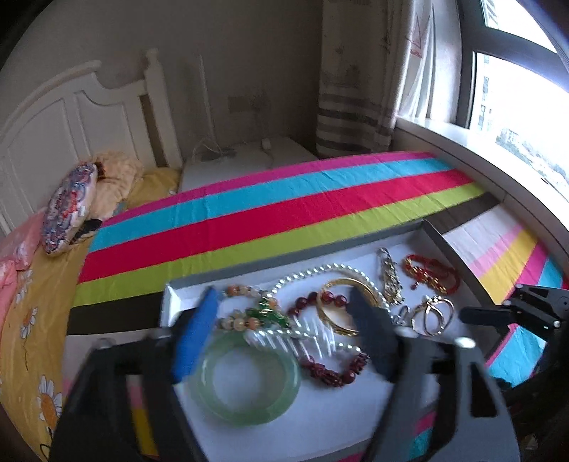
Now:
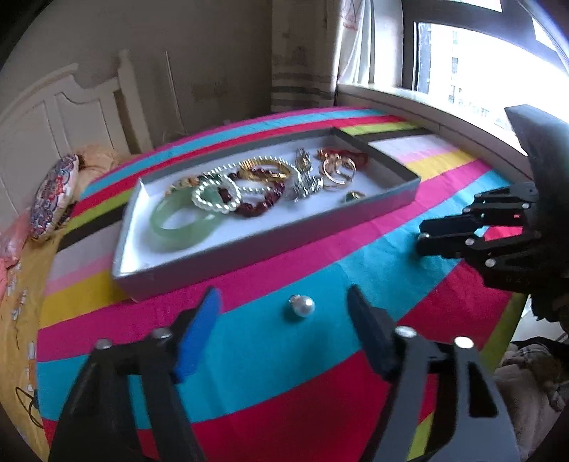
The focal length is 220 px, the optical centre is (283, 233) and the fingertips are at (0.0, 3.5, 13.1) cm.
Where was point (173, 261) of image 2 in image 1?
out of view
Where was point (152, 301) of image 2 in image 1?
out of view
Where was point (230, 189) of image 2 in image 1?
[304, 343]
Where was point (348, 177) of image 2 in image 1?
[443, 319]
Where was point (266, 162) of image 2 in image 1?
[343, 282]
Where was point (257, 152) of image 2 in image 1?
[331, 258]
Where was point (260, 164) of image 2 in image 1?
[338, 285]
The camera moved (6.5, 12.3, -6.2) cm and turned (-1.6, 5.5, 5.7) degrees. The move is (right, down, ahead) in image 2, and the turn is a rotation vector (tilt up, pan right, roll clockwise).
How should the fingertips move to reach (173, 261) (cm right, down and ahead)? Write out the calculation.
Same point in image 1: out of view, so can't triangulate
Depth: about 13.3 cm
Right of the camera: about -7.4 cm
Down from the camera: about 1.9 cm
From the fingertips = (right, down, depth) - fingertips = (-7.4, 1.9, 13.3) - (0.0, 3.5, 13.1) = (-7.4, -1.6, 0.2) cm
Between the fingers? no
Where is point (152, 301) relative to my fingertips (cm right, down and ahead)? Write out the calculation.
Same point in image 1: out of view, so can't triangulate
Depth: about 14.4 cm
Right of the camera: about -10.3 cm
Down from the camera: about 5.3 cm
From the fingertips = (right, down, depth) - fingertips = (-10.3, 5.3, 14.4) - (0.0, 3.5, 13.1) = (-10.3, 1.8, 1.3) cm
Between the fingers? no
